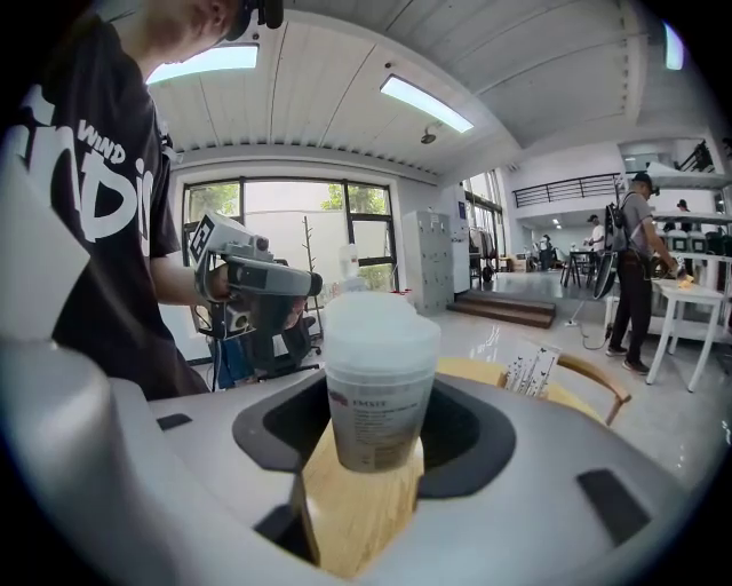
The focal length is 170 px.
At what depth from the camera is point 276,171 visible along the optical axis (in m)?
2.154

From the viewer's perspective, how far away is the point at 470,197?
4.455m

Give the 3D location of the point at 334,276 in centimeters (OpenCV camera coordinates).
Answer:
(-63.7, -19.2, 291.6)

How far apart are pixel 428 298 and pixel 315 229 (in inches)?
90.83

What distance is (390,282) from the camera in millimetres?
3581

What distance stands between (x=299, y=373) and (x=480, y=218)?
6151 mm

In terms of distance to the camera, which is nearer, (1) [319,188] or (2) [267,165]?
(2) [267,165]

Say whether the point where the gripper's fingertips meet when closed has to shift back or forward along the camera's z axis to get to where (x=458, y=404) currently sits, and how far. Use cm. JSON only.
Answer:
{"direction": "back", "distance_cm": 4.3}

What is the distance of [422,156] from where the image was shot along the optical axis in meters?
2.680

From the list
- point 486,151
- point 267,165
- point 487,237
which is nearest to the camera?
point 267,165

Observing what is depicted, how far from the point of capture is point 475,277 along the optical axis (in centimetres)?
411.1

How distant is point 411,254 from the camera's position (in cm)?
304.1

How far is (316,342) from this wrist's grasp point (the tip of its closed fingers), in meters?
2.384

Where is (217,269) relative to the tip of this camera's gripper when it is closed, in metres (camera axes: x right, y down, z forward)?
(-0.161, -0.073, 0.045)

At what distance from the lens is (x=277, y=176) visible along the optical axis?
230.9cm

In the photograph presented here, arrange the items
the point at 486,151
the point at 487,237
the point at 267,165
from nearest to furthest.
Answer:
the point at 267,165
the point at 486,151
the point at 487,237

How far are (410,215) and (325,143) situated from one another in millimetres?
1817

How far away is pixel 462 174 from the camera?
2.944 metres

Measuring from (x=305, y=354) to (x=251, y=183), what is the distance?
2719 mm

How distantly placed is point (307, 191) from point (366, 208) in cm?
113.7

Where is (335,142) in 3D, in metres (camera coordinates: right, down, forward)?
(-0.543, -2.192, 2.120)

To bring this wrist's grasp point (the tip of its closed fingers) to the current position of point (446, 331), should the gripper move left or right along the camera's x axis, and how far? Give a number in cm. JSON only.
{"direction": "right", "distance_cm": 111.4}

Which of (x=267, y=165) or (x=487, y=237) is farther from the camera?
(x=487, y=237)

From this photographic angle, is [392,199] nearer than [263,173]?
No

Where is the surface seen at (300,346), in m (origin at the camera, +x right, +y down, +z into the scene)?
(-0.553, 0.456, 1.240)

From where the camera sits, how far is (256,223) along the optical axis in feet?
7.448

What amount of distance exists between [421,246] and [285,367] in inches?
103.19
